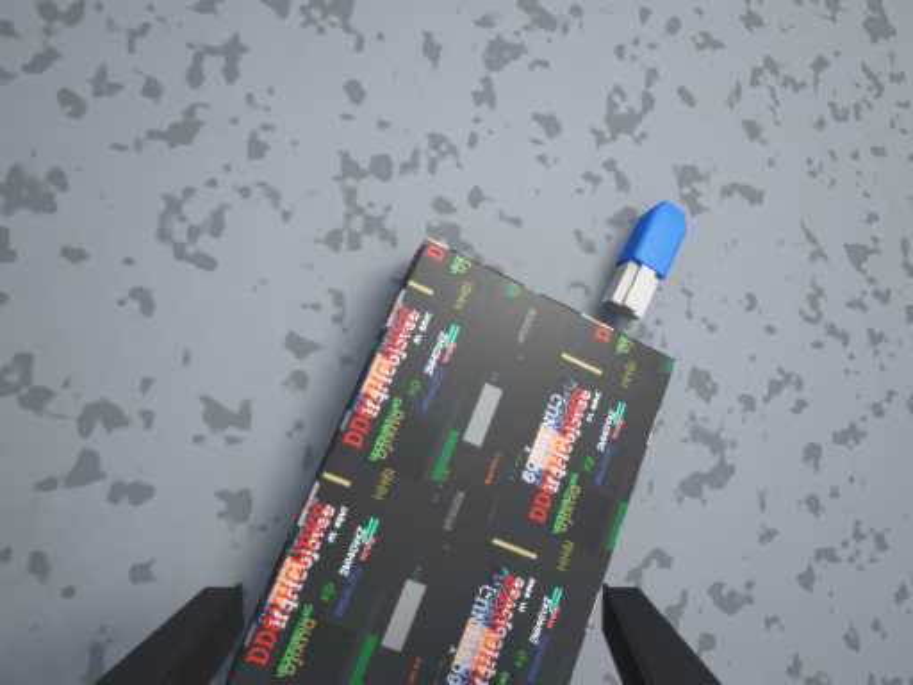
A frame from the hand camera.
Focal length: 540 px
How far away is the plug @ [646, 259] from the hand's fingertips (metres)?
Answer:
Approximately 0.120 metres
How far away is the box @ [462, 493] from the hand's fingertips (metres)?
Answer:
Approximately 0.033 metres
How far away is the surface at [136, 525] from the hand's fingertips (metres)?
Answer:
Approximately 0.081 metres
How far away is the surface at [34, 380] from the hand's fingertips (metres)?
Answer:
Approximately 0.112 metres
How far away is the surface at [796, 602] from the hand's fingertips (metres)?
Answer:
Approximately 0.148 metres
